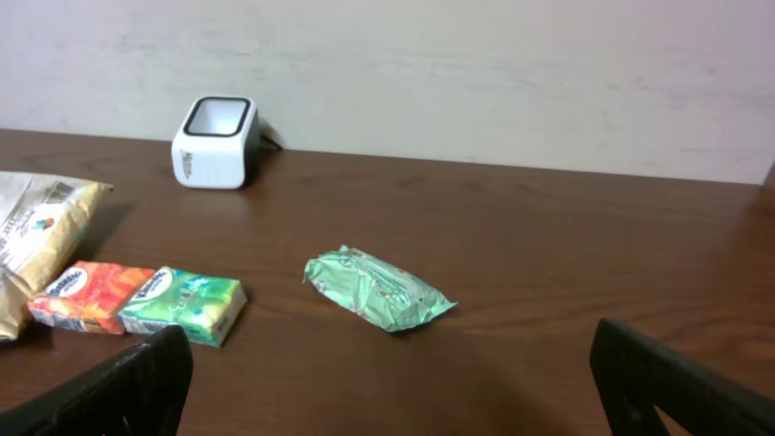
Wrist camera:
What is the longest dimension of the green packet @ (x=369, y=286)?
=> Around 10.8 centimeters.
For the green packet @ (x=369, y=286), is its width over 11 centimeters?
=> No.
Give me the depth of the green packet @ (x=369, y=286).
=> Around 30.9 centimeters.
